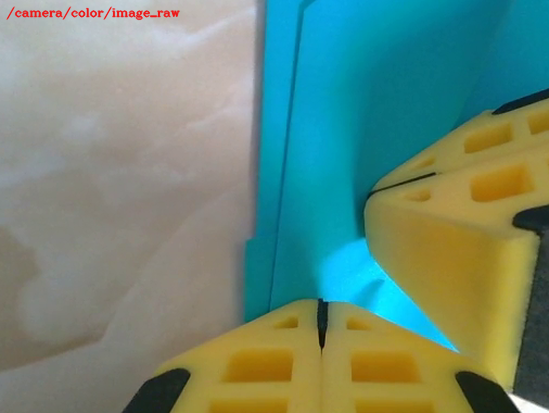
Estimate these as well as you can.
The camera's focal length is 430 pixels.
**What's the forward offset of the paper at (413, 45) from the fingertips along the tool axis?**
roughly 2.8 centimetres

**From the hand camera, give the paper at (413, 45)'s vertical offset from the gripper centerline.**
up: 5.5 centimetres

